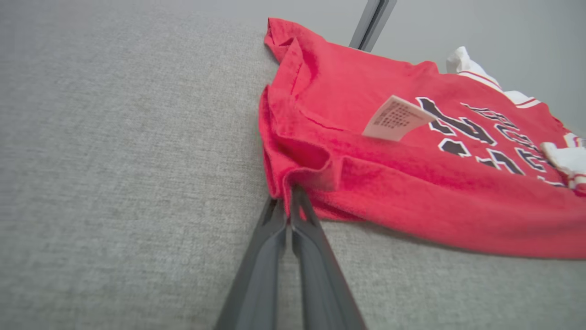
Question: Do you think the surface at (358, 14) or the surface at (183, 58) is closer to the camera?
Answer: The surface at (183, 58)

Question: depth check: the surface at (531, 317) beyond the surface at (371, 34)? (Y/N)
Answer: N

Question: Looking at this photo, what's the depth of the surface at (262, 128)? [centimetres] A rough figure will do.
Answer: 13 centimetres

Question: Is the surface at (165, 199) more distant from the camera than 5 centimetres? (Y/N)
Answer: Y

Question: In three-dimensional space, how far apart are the surface at (183, 58) and the surface at (262, 128)? [centimetres] A rough figure will do.
Answer: 10 centimetres

Question: What's the distance from my viewpoint to the surface at (176, 185)? [centimetres] A rough figure will do.
Answer: 10 centimetres

